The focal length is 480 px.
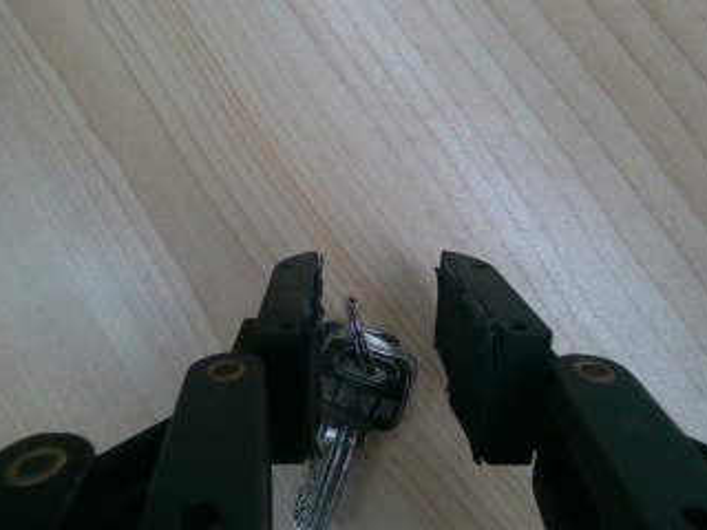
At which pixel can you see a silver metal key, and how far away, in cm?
(359, 387), 11.8 cm

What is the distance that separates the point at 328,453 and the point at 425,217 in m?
0.07

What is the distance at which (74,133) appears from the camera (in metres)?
0.14

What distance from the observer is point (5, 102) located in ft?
0.47

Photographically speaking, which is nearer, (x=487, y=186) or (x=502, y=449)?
(x=502, y=449)

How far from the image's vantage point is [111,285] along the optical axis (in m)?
0.14

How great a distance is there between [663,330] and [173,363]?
0.428ft

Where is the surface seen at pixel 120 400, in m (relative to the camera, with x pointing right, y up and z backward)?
(-0.067, -0.039, -0.135)

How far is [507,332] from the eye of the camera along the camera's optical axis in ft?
0.24

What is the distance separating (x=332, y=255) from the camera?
0.13 m

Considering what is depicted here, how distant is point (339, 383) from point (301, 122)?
0.07 metres

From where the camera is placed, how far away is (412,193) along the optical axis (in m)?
0.13

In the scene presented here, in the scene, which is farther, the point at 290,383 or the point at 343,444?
the point at 343,444

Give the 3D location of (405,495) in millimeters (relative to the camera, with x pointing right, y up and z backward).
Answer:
(14, -61, -127)

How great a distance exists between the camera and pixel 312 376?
8.0 centimetres

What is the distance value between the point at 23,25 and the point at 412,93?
120 mm

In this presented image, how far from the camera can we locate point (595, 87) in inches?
5.00
